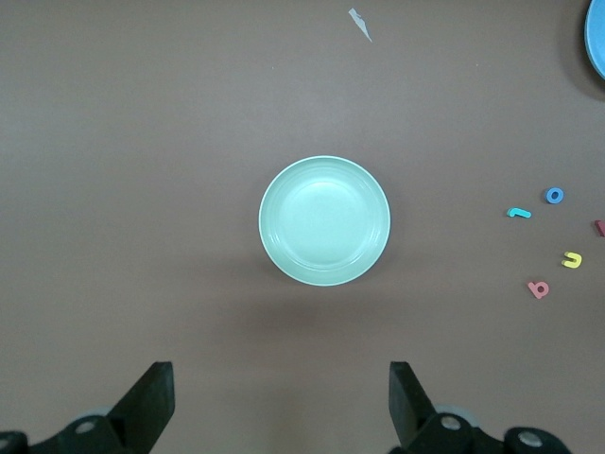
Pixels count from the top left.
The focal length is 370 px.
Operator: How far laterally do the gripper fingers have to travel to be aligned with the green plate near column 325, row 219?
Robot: From here, 4.1 cm right.
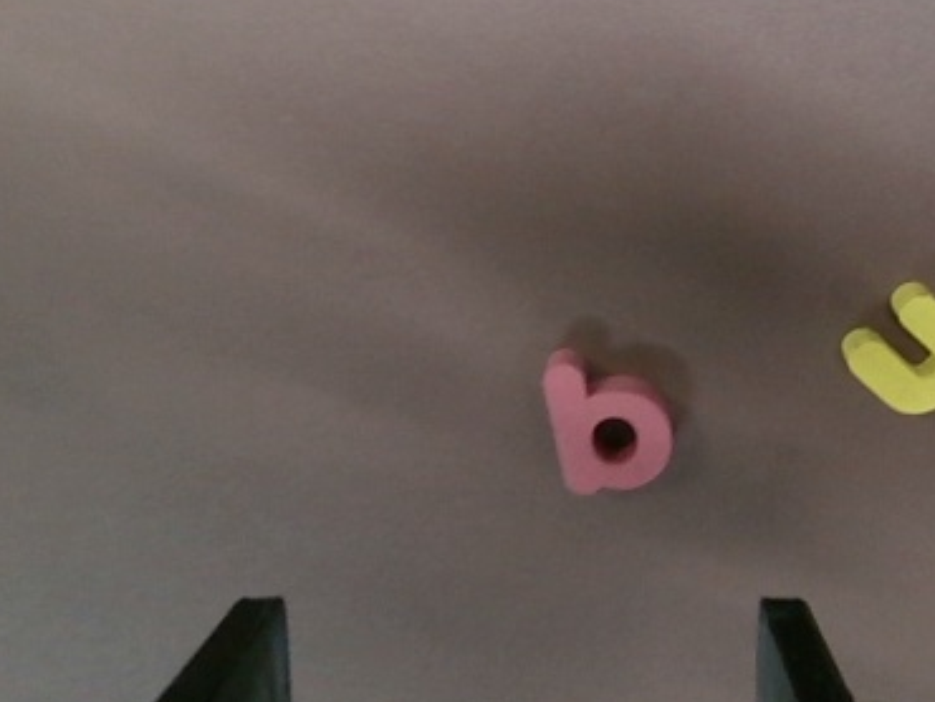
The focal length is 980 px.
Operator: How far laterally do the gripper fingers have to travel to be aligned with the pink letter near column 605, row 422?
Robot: From here, 1.5 cm right.
